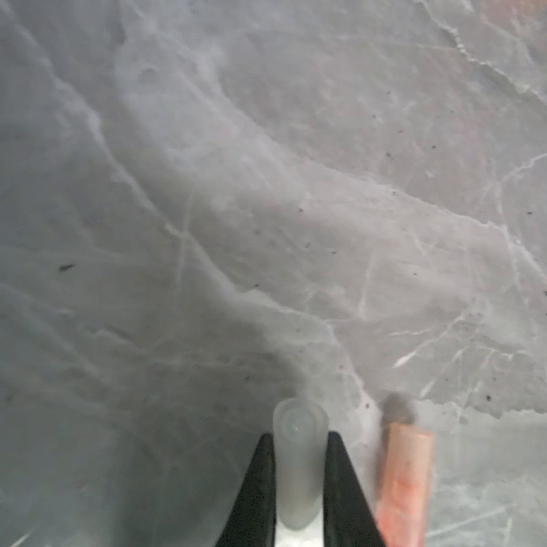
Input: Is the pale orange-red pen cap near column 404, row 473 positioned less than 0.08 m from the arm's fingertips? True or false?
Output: True
